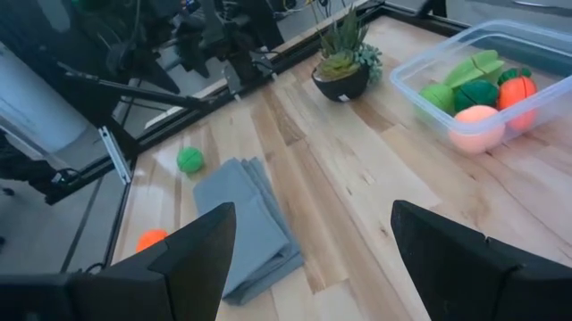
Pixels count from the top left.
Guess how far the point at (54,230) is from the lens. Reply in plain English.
Looks like 258.3 centimeters.
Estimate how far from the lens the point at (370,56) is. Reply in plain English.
Close to 49.4 centimeters.
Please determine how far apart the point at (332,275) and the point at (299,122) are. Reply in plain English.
It's about 30.6 centimeters.
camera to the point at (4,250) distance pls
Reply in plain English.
It's roughly 271.9 centimeters from the lens.
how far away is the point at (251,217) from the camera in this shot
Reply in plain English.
The depth is 39.7 centimeters.
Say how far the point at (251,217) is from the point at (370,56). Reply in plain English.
roughly 33.3 centimeters
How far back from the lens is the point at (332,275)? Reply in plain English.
Close to 32.0 centimeters.
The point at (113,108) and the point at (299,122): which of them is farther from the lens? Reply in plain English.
The point at (113,108) is further away.
